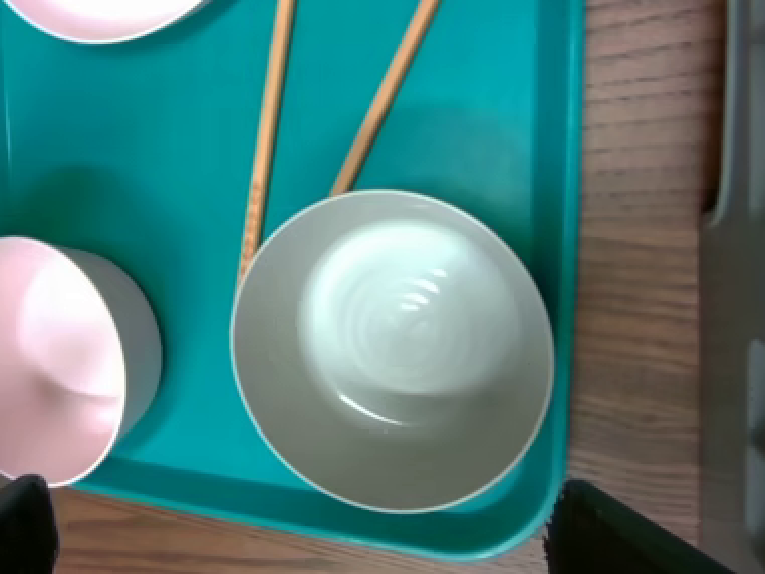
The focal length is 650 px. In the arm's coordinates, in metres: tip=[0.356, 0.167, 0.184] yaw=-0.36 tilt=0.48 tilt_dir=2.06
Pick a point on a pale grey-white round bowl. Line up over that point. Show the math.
Pale grey-white round bowl: at (396, 446)
Where the gripper would land: (466, 308)
Error right in the image ≈ -0.025 m
Error up in the image ≈ -0.058 m
Image right, in the arm's axes = (cos(yaw), sin(yaw)) = (cos(-0.36), sin(-0.36)) = (0.936, -0.352)
Image up, in the arm's axes = (-sin(yaw), cos(yaw)) = (0.352, 0.936)
Move = error right * image right + error up * image up = -0.025 * (0.936, -0.352) + (-0.058) * (0.352, 0.936) = (-0.044, -0.045) m
Goal = tip + move = (0.356, 0.167) + (-0.044, -0.045) = (0.312, 0.122) m
Length of the move = sqrt((-0.044)^2 + (-0.045)^2) = 0.063 m
Lined up already (within 0.02 m)? 0.063 >= 0.02, so no
